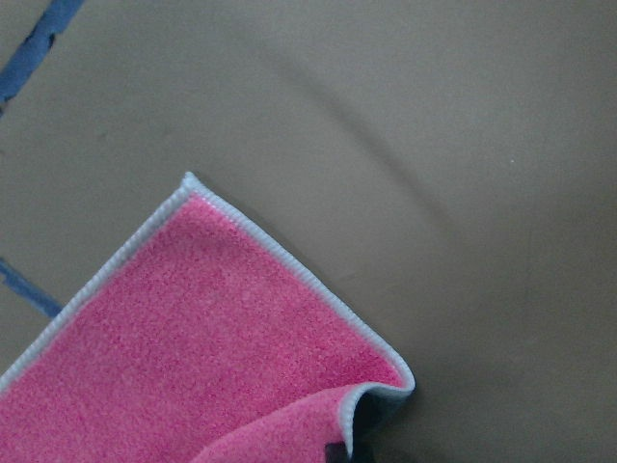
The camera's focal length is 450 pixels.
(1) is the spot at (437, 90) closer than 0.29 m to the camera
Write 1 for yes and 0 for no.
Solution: 1
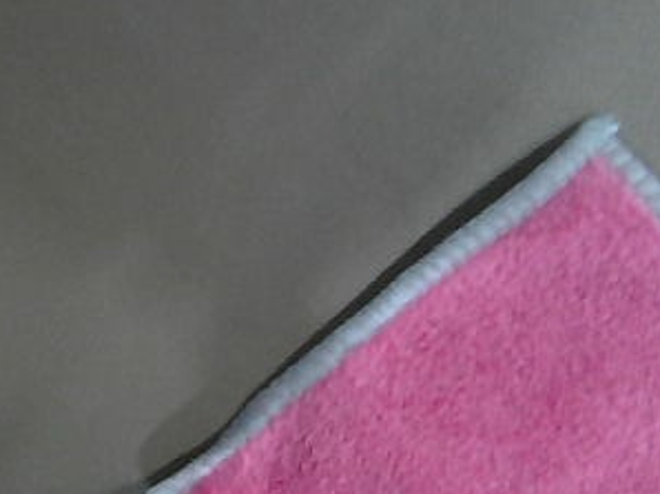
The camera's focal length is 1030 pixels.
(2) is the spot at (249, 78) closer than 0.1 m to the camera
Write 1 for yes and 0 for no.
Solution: 0
